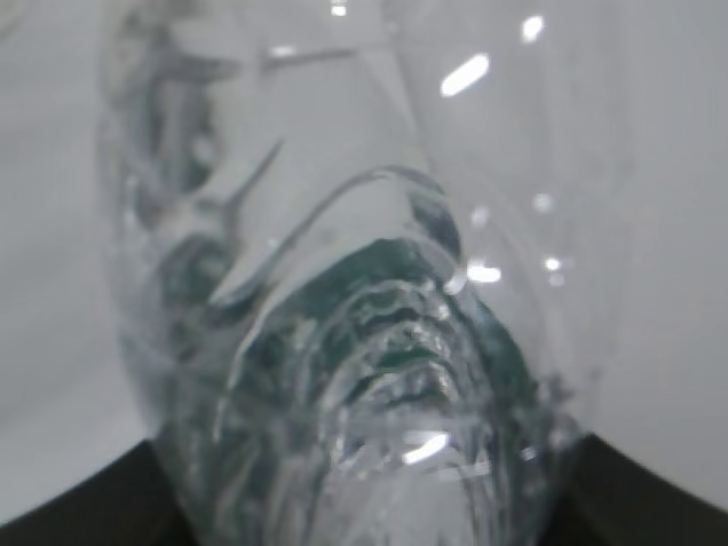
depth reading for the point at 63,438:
27.1 cm
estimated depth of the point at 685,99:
29.8 cm
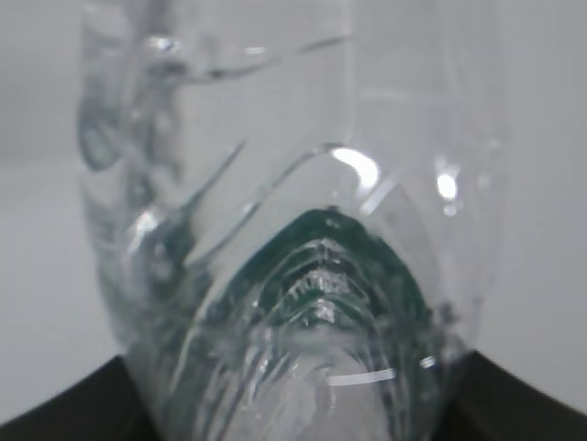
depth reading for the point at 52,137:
33.3 cm
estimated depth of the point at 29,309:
35.9 cm
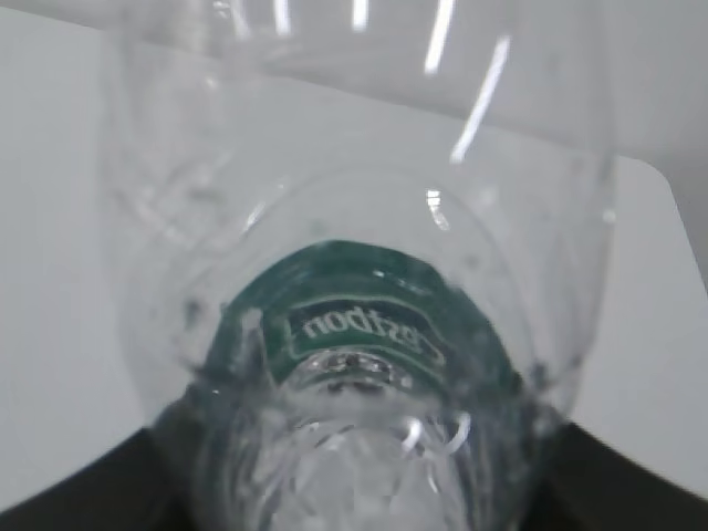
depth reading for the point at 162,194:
37.5 cm
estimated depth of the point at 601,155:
51.1 cm
